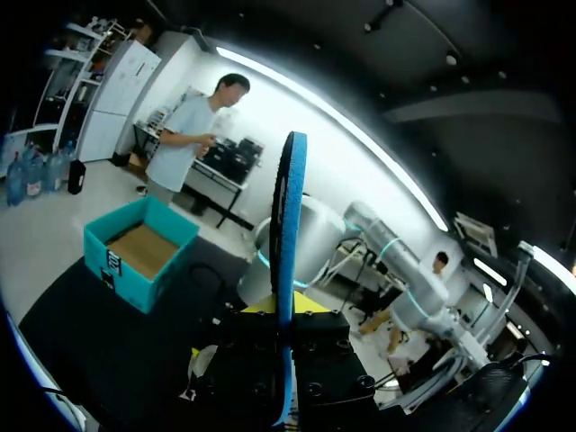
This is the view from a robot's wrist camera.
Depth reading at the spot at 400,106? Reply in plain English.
Relative to the camera, the spot at 400,106 sits at a depth of 1.93 m.
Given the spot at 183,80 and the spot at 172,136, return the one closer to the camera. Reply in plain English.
Between the spot at 183,80 and the spot at 172,136, the one more in the foreground is the spot at 172,136.
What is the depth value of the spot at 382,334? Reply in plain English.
The depth of the spot at 382,334 is 2.68 m.
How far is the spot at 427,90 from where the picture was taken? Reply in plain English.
The range from the camera to the spot at 427,90 is 1.50 m.
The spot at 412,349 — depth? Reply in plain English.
The spot at 412,349 lies at roughly 2.63 m from the camera.
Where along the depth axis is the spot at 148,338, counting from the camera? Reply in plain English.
Relative to the camera, the spot at 148,338 sits at a depth of 0.34 m.
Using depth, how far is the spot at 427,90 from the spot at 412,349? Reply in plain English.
The actual distance between the spot at 427,90 and the spot at 412,349 is close to 4.57 m.
